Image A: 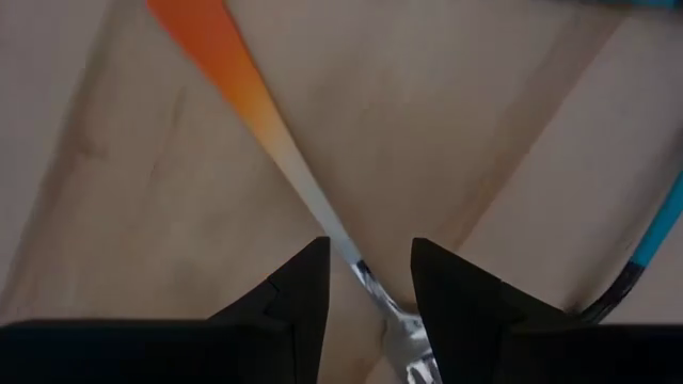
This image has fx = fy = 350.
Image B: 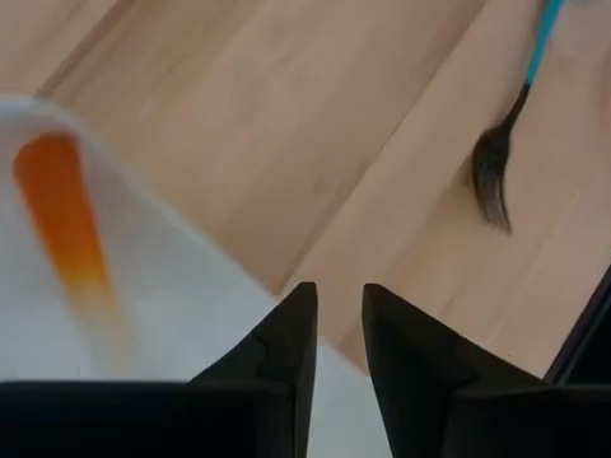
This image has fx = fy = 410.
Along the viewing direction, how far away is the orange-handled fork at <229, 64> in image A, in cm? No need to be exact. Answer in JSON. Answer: {"estimate_cm": 11}
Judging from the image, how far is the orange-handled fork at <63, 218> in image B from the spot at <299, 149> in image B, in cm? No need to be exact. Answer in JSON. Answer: {"estimate_cm": 11}
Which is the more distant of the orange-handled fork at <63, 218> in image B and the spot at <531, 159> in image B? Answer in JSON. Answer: {"estimate": "spot at <531, 159> in image B"}
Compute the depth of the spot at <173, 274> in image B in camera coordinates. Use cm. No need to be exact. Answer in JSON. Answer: {"estimate_cm": 19}
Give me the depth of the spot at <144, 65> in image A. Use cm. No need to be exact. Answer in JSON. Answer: {"estimate_cm": 11}
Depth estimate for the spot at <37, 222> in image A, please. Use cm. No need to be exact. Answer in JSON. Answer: {"estimate_cm": 12}
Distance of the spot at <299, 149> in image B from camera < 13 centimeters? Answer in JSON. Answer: {"estimate": false}
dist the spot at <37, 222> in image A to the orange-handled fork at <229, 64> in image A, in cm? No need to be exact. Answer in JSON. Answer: {"estimate_cm": 9}
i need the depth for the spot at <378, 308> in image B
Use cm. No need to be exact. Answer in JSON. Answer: {"estimate_cm": 9}
